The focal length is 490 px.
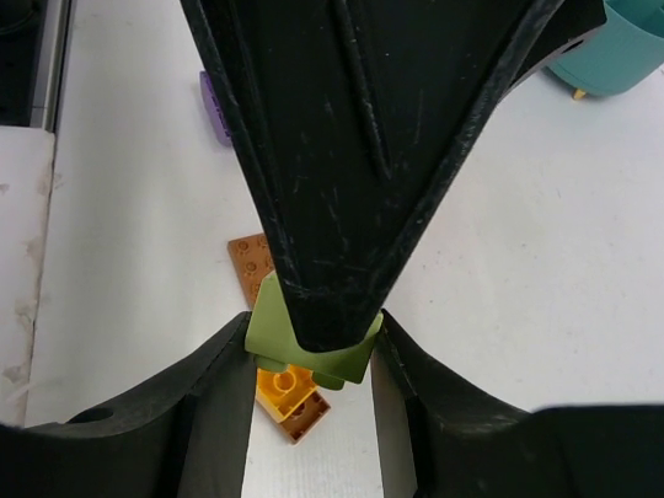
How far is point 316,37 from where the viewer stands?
8.1 cm

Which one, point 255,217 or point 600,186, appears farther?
point 600,186

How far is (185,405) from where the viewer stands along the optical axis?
79 mm

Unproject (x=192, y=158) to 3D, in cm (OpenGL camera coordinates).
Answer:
(-10.3, 6.7, -35.8)

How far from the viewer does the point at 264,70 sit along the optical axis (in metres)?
0.084

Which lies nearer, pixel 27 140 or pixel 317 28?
pixel 317 28

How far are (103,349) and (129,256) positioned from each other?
2.44 inches

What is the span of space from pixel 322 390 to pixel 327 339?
23.1cm

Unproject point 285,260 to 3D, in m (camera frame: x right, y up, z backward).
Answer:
(-0.009, -0.002, -0.090)

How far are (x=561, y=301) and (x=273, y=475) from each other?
27.1 centimetres

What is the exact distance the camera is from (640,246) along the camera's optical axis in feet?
1.508

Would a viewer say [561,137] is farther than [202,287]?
Yes

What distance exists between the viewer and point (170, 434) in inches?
2.64

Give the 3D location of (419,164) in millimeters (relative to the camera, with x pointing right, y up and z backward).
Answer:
(15, 15, -85)

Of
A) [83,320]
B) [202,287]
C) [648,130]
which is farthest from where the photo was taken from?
[648,130]

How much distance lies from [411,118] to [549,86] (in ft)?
1.698

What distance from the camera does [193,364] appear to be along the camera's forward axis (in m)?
0.100

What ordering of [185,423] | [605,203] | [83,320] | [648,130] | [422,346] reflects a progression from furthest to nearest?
[648,130]
[605,203]
[422,346]
[83,320]
[185,423]

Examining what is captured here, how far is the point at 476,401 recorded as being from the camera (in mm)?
79

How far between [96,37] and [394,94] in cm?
38.2

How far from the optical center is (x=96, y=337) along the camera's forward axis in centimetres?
28.6

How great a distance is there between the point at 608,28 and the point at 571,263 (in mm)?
224

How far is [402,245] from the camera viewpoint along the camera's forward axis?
0.087 metres
